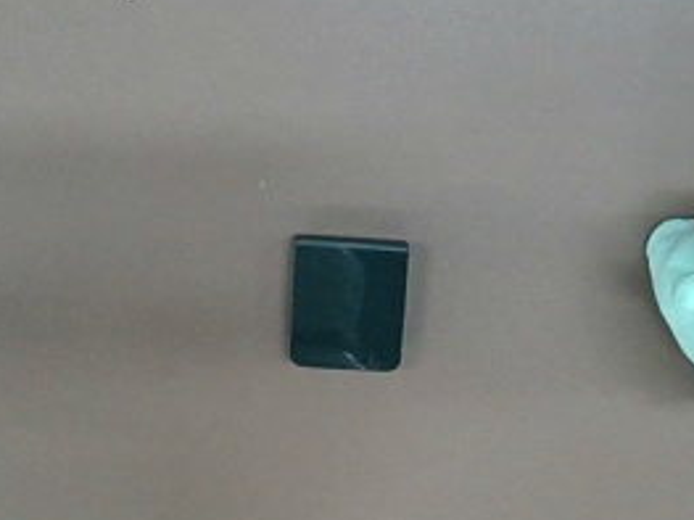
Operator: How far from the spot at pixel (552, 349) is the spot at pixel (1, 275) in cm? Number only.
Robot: 35.8
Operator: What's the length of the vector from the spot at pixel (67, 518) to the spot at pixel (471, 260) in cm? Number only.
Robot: 32.8
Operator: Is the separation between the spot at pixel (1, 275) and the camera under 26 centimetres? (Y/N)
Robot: N
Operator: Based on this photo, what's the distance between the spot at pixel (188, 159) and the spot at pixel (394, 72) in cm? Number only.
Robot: 13.7
